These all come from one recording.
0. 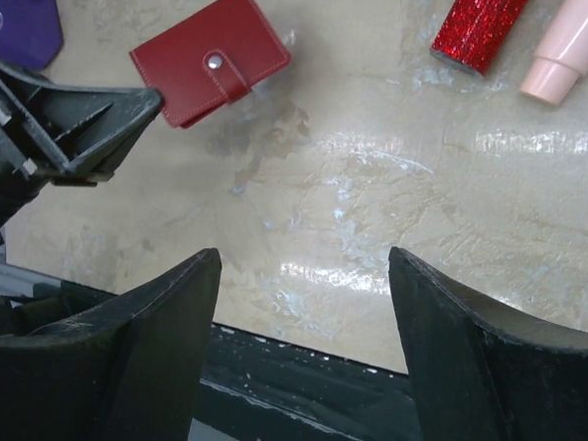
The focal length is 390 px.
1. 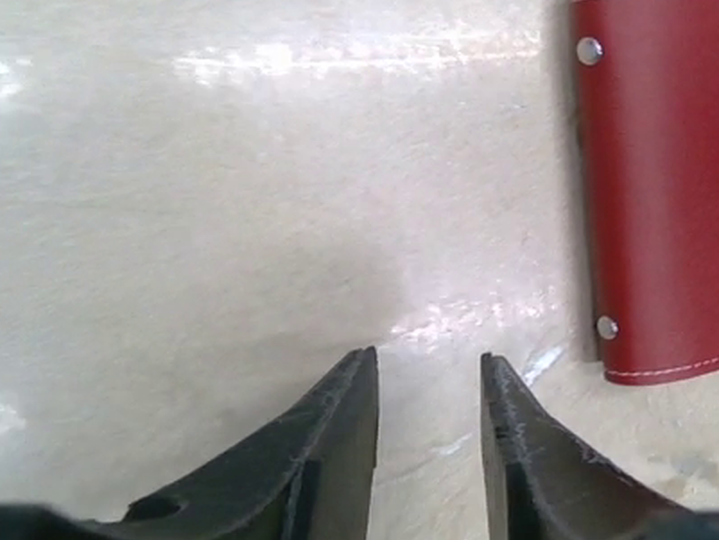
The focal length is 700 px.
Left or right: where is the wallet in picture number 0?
Left.

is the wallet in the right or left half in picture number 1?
Right.

